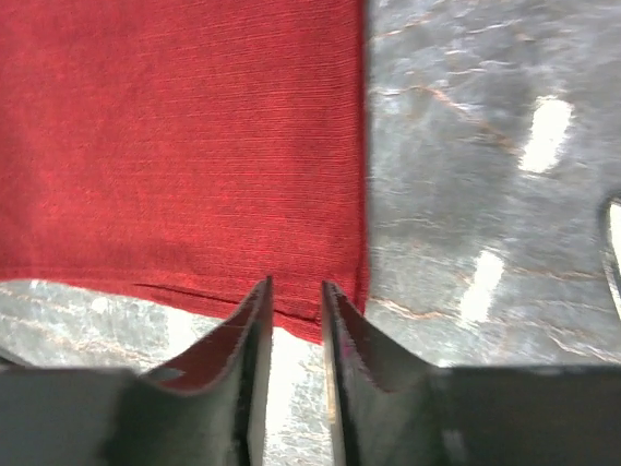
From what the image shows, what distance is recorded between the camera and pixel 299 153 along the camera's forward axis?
16.7cm

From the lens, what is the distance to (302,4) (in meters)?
0.146

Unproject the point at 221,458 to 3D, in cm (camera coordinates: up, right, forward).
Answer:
(-3.4, -1.4, 6.4)

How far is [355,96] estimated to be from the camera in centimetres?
15.2

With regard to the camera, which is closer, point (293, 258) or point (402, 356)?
point (402, 356)

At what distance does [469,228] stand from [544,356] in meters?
0.060

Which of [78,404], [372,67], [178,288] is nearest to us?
[78,404]

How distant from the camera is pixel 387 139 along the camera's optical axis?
15.5 cm

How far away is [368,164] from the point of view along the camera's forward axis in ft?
0.531

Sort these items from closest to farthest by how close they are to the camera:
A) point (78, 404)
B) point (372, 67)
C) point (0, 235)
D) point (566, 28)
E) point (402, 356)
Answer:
point (78, 404), point (402, 356), point (566, 28), point (372, 67), point (0, 235)

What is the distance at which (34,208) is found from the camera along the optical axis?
0.240m

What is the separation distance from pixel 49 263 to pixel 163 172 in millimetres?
116

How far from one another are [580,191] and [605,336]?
0.185ft

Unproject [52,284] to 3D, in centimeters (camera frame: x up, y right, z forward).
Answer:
(-3.3, -16.7, 27.1)

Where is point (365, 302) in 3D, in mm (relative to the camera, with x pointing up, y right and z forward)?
(-30, 24, 185)

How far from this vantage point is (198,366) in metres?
0.078

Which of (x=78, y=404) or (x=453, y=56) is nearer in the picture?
(x=78, y=404)

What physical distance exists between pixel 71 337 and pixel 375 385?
11.36 inches

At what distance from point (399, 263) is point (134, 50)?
0.468 feet

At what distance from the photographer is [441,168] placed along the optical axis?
0.501ft

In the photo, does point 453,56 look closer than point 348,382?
No

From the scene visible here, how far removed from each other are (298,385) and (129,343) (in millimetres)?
115

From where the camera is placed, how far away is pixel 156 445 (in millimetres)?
46
